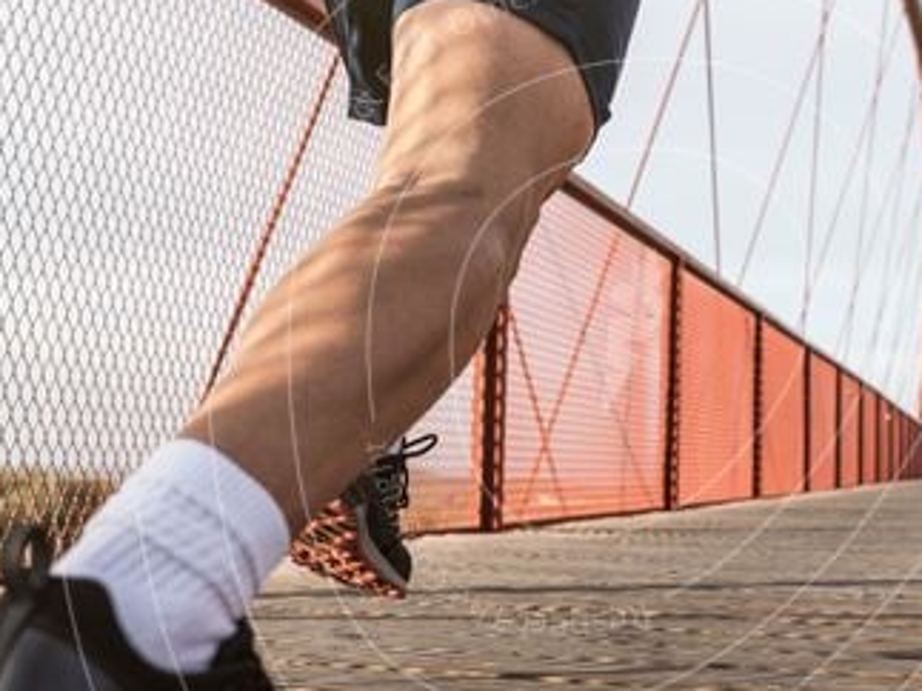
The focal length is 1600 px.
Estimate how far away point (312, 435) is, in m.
0.812
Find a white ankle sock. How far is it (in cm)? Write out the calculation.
Pixel: (181, 552)
Edge pixels: (138, 652), (224, 458)
Size in pixels = sqrt((224 - 138)^2 + (652 - 458)^2) = 212 px
Real size ≈ 10.0 cm
Distance from the camera = focal length * real size / size in pixels = 1600 * 10.0 / 212 = 75.5 cm
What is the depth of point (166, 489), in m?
0.768
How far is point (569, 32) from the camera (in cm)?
99.1
